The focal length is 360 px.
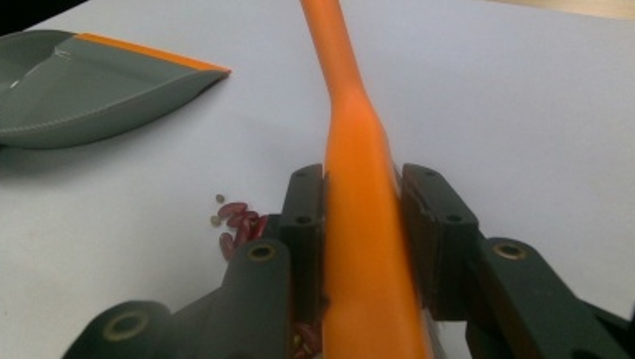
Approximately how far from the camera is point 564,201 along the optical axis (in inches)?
6.95

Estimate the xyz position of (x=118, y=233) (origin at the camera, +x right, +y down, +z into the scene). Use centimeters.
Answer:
(-10.3, 2.8, 19.0)

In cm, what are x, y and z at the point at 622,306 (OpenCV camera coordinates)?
(12.3, 5.1, 14.1)

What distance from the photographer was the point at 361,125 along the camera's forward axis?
0.100m

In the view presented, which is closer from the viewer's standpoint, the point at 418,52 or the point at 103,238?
the point at 103,238

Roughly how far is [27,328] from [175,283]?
0.206 ft

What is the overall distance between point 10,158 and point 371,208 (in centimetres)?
25.9

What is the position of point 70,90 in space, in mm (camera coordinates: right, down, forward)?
(-192, -69, 285)

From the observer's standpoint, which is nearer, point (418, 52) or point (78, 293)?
point (78, 293)

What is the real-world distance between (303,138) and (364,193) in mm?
140

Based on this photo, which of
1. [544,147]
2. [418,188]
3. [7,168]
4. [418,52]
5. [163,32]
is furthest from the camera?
[163,32]

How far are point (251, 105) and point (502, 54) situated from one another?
19.5 centimetres

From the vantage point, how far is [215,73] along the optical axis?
0.879 ft

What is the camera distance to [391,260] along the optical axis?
8.1 cm

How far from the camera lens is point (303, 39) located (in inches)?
12.28

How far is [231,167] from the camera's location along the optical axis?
0.215 meters

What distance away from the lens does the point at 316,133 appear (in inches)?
8.96

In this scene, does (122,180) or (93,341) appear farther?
(122,180)

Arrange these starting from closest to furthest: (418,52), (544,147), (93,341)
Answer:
(93,341)
(544,147)
(418,52)

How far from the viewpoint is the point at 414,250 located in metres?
0.085

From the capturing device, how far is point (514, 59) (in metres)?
0.265

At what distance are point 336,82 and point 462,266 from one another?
0.225 feet

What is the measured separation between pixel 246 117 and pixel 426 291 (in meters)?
0.193
